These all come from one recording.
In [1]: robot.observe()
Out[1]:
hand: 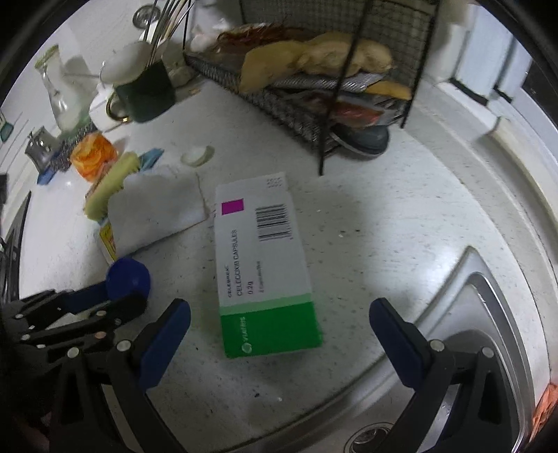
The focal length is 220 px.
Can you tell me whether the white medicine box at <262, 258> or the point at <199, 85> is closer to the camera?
The white medicine box at <262, 258>.
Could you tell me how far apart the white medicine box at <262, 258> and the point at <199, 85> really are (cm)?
29.9 cm.
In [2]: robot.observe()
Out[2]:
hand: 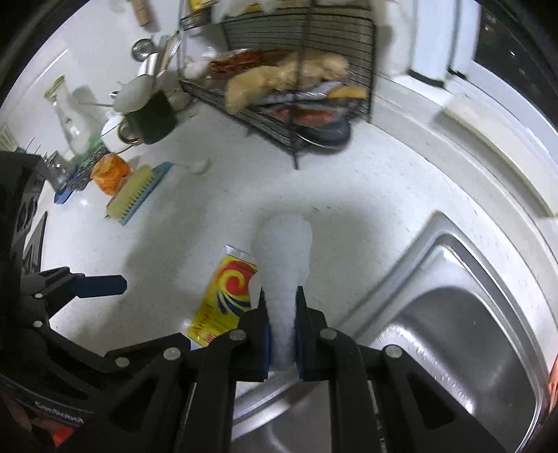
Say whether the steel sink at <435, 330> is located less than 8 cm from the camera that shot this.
No.
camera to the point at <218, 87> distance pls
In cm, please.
25.7 cm.
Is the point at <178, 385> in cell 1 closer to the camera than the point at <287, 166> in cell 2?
Yes.
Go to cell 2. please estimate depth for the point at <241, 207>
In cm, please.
20.3 cm.
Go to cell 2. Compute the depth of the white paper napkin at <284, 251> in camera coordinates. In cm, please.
11.1 cm.
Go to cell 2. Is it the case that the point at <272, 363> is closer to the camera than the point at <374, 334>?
Yes.
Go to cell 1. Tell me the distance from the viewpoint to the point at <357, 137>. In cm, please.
15.9 cm.
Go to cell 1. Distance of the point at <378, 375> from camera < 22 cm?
Yes.
